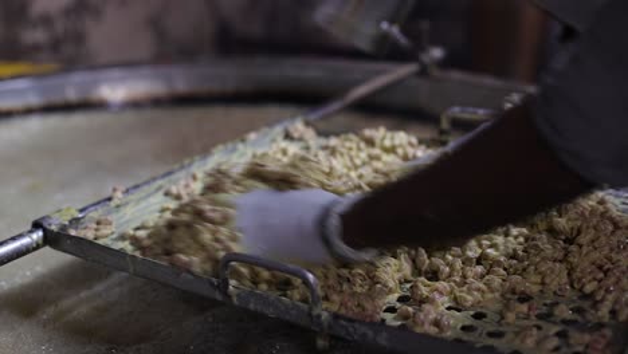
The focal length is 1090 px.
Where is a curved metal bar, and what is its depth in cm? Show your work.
Position in the image: (271, 267)
Opposite edges: (220, 260), (317, 288)
Size in pixels = sqrt((317 - 220)^2 + (288 - 260)^2) = 101 px
Real size: about 10.4 cm
Distance = focal length * real size / size in pixels = 1090 * 10.4 / 101 = 112.2 cm
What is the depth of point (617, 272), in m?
1.205
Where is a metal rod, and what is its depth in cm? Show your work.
Position in the image: (362, 91)
Opposite edges: (303, 118), (419, 65)
Size in pixels = sqrt((419 - 303)^2 + (118 - 65)^2) = 128 px
Real size: about 23.4 cm
Distance = focal length * real size / size in pixels = 1090 * 23.4 / 128 = 199.3 cm
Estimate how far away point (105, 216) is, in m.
1.396
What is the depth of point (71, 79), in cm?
217.7
